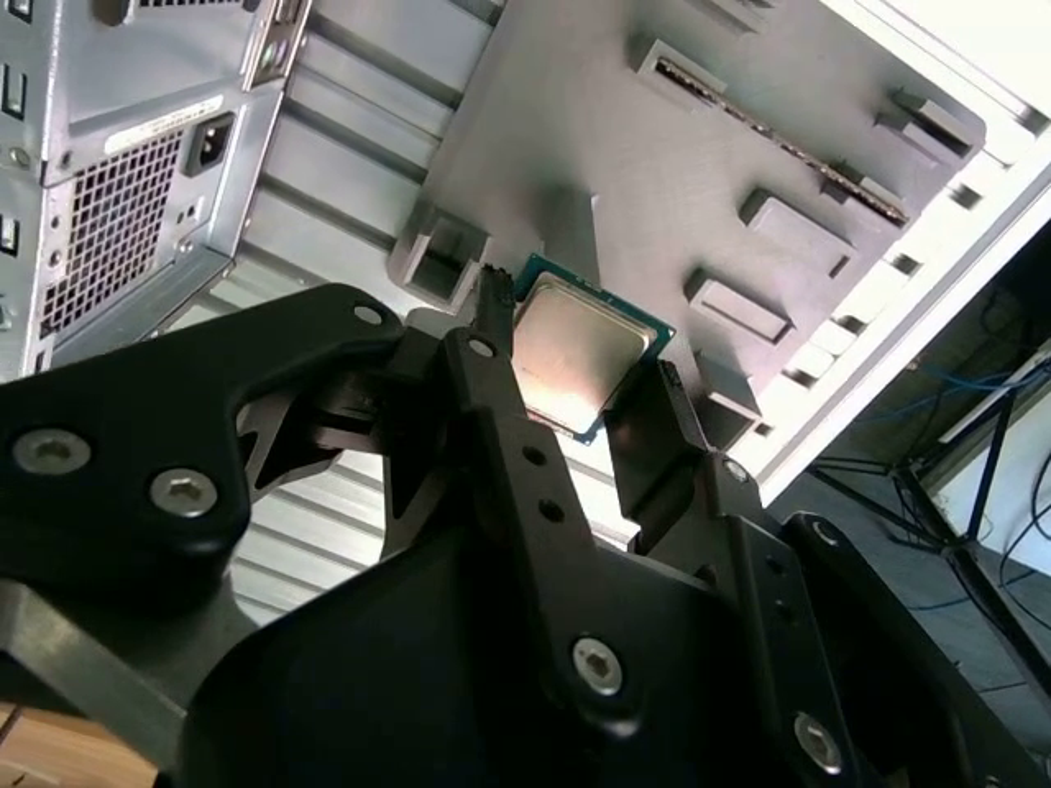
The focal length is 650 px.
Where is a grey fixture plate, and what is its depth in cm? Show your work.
Position in the image: (555, 115)
Opposite edges: (496, 28), (868, 270)
Span in the image = √((868 - 496)² + (270 - 28)²) = 444 px
Real span ≈ 21.6 cm
Distance from the camera = focal length · real span / span in the image = 650 · 21.6 / 444 = 31.6 cm
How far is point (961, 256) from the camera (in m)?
0.333
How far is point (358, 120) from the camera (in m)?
0.308
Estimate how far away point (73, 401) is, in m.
0.068
